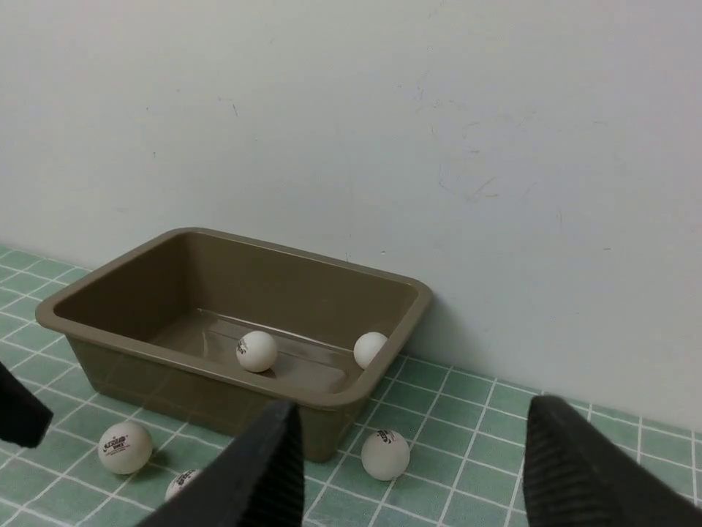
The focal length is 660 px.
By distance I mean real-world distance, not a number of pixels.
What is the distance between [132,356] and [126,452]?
0.249 feet

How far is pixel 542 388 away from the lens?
684 mm

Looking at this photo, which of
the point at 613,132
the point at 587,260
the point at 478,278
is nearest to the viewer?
the point at 613,132

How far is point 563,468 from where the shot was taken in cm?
9.4

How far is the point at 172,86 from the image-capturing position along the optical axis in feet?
2.316

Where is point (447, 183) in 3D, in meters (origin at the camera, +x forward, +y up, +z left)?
(0.629, 0.076, -0.092)

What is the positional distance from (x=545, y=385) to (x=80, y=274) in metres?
0.581

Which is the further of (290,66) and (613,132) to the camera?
(290,66)

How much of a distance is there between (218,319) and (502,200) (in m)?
0.350

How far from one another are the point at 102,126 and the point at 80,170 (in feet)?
0.236

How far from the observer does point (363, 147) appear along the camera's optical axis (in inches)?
25.52

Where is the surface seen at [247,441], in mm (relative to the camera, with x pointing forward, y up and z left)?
(98, -26, 15)

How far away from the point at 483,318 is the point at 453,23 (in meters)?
0.289

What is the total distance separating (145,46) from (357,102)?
0.772 ft

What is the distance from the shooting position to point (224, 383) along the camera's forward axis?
54.5cm

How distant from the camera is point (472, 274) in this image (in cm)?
66.0

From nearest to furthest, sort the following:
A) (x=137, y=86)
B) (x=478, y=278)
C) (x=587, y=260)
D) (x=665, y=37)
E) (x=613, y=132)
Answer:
(x=665, y=37)
(x=613, y=132)
(x=587, y=260)
(x=478, y=278)
(x=137, y=86)

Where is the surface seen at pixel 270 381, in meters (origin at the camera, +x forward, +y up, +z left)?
(0.524, -0.093, 0.063)

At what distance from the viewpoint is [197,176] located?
0.745 m

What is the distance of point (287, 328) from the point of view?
742mm

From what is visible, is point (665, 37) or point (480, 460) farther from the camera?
point (480, 460)

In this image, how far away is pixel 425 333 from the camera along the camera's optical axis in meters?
0.714

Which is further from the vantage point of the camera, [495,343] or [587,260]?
[495,343]
